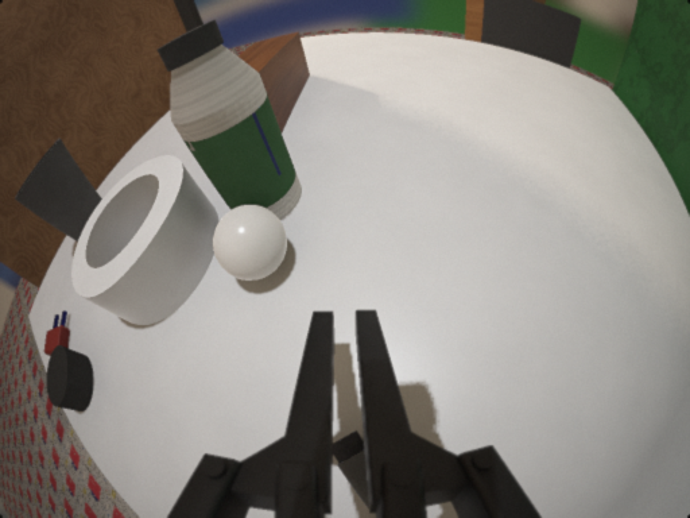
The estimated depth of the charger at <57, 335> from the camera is 0.134 m.
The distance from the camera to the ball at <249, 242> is 0.116 m.
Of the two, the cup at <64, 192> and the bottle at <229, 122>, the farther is the cup.
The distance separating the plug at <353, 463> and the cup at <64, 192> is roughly 0.317 m.
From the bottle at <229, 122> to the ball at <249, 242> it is 0.056 m.
